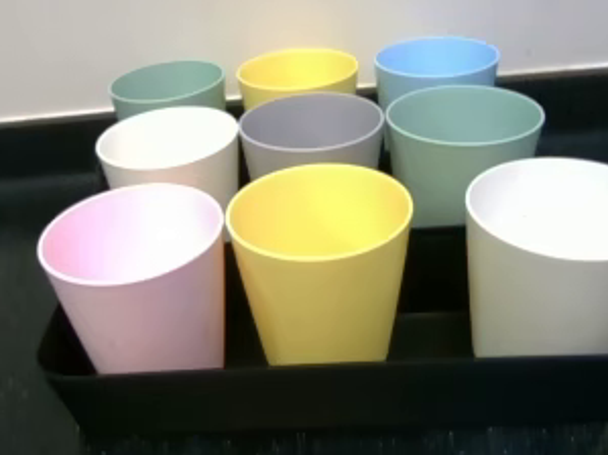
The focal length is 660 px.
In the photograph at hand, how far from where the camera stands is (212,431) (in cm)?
28.3

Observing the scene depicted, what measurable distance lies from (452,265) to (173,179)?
5.68 inches

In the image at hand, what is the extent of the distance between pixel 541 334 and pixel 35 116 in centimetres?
39.2

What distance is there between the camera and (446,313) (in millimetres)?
337

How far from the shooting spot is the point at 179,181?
1.098 ft

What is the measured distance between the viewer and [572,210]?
28.7 centimetres

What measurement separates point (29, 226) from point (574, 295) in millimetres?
356

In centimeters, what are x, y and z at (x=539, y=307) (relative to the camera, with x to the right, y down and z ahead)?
(8.8, 3.0, 25.5)

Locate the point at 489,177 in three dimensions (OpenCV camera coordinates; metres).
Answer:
(0.075, -0.020, 0.281)

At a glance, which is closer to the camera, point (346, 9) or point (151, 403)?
point (151, 403)

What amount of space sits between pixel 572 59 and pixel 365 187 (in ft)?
0.866

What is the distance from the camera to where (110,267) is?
0.292 metres

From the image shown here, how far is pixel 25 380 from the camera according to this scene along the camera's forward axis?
31.8 cm

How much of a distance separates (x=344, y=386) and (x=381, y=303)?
37mm

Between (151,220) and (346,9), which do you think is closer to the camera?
(151,220)

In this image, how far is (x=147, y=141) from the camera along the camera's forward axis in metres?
0.376

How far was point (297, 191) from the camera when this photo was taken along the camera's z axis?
30.0cm

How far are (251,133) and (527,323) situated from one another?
7.39 inches

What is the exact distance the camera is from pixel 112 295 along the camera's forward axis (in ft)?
0.788

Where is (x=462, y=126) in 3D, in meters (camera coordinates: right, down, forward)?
(0.088, -0.056, 0.384)

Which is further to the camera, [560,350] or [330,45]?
[330,45]
